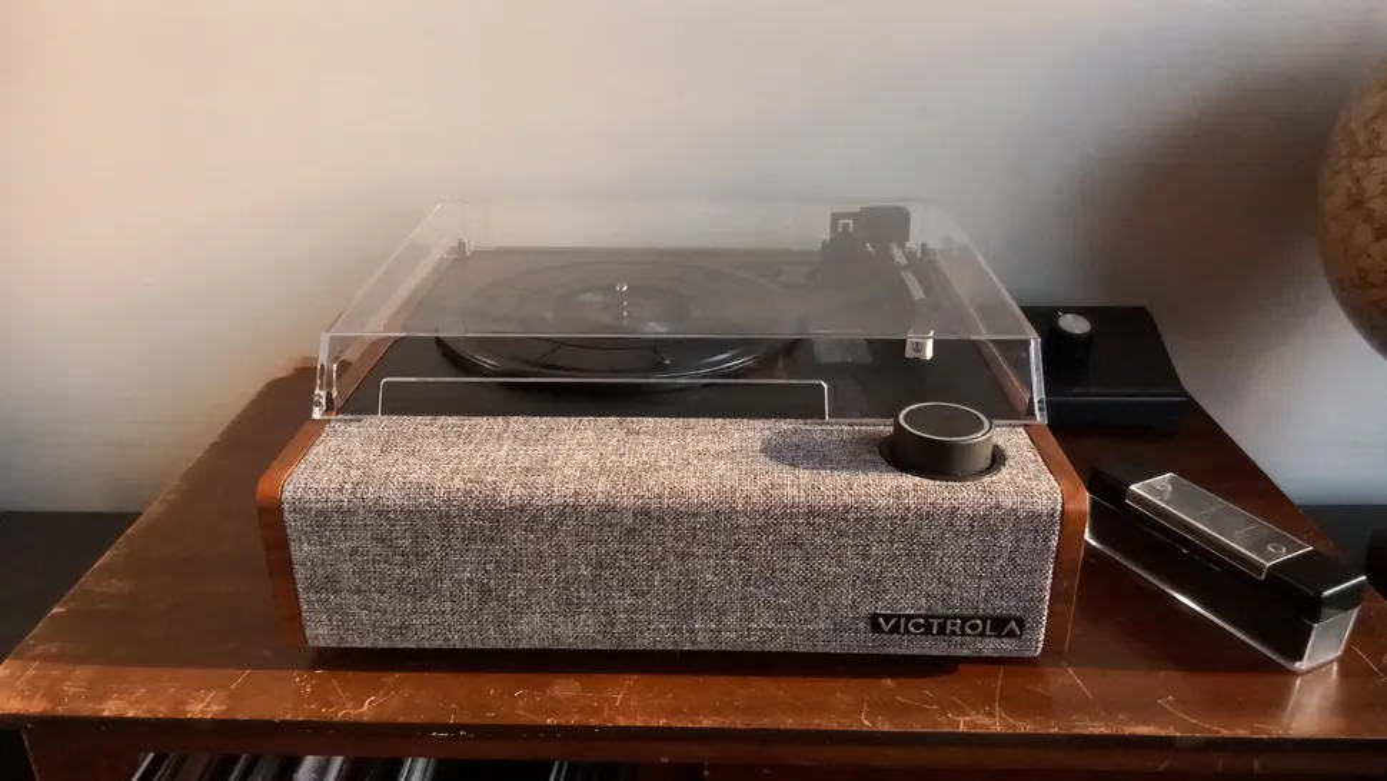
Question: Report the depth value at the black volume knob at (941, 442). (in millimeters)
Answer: 665 millimeters

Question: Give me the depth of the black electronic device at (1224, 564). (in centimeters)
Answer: 73.6 centimeters

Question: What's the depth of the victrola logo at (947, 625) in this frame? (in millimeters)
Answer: 684 millimeters

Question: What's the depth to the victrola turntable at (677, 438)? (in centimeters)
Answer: 70.6 centimeters

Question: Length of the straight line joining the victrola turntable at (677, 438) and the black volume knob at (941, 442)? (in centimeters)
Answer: 12.4 centimeters

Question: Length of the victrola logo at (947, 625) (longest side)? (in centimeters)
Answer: 6.9 centimeters

